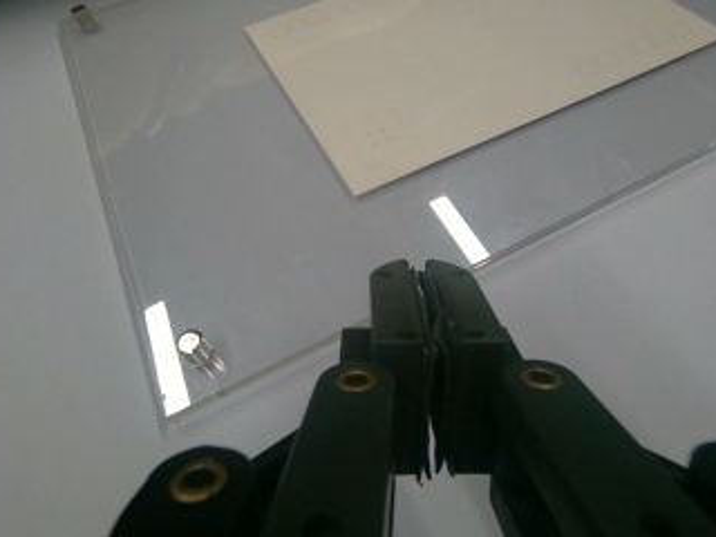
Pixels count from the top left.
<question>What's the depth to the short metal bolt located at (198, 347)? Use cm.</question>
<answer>15.3 cm</answer>
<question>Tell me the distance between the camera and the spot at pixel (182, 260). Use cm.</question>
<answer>17.3 cm</answer>
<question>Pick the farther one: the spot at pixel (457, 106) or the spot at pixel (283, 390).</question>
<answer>the spot at pixel (457, 106)</answer>
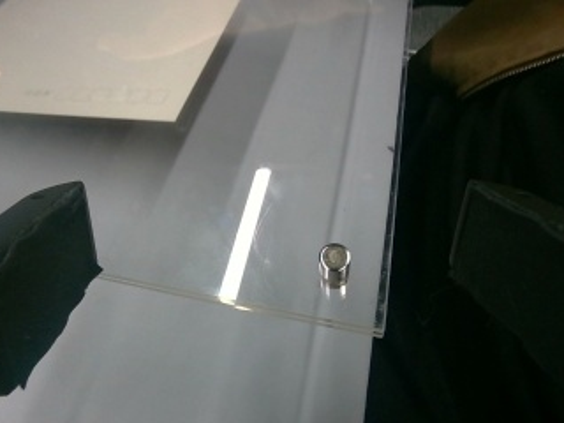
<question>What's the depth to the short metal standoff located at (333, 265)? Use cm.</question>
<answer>15.9 cm</answer>
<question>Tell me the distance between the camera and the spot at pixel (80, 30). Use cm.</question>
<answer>25.0 cm</answer>
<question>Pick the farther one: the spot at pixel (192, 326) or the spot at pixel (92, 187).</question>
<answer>the spot at pixel (92, 187)</answer>
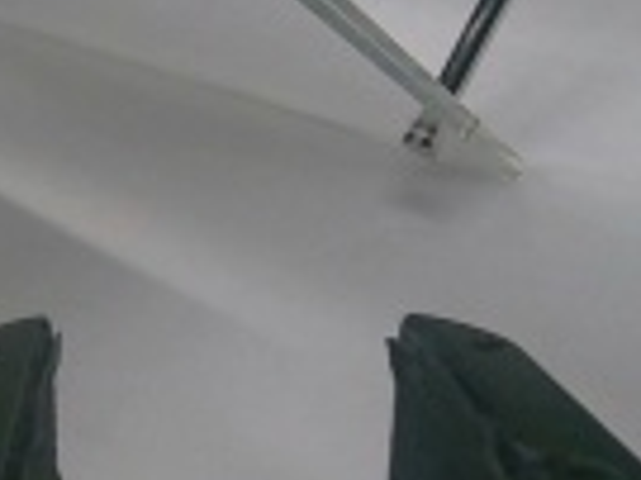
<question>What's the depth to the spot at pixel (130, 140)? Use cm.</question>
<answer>26.9 cm</answer>
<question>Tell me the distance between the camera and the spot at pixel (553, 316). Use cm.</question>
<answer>19.6 cm</answer>
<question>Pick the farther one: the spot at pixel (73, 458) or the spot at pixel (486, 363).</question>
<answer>the spot at pixel (73, 458)</answer>
